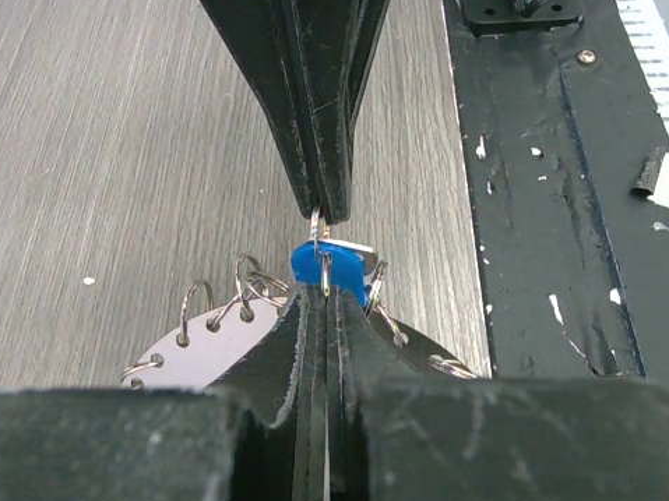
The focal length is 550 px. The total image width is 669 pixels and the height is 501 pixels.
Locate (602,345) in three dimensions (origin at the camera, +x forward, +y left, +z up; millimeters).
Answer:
(234, -115, -41)

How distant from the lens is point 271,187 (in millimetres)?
289

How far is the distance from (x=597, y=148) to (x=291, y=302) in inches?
8.64

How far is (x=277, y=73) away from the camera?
124 mm

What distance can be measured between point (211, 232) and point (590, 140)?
0.662ft

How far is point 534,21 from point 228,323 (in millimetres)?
272

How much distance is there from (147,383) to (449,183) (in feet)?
0.583

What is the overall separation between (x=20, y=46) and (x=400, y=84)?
0.845 feet

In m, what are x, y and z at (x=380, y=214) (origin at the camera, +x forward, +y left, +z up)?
(0.275, -0.023, 0.018)

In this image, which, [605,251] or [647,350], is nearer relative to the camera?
[647,350]

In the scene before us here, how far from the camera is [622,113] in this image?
0.950 ft

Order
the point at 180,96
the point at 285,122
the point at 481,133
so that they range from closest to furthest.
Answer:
the point at 285,122 → the point at 481,133 → the point at 180,96

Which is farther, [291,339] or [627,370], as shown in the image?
[627,370]

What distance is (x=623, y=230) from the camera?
0.256 metres

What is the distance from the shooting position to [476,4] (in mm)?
333

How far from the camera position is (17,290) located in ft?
0.891

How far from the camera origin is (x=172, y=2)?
37.2cm

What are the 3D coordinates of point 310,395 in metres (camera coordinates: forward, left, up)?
(0.082, 0.004, -0.021)

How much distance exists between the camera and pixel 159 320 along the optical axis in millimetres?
257

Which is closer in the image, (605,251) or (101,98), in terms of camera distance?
(605,251)

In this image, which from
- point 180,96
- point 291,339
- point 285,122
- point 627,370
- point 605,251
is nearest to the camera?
point 291,339

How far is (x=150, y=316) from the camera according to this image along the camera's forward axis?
10.18 inches

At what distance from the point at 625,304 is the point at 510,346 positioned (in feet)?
0.180
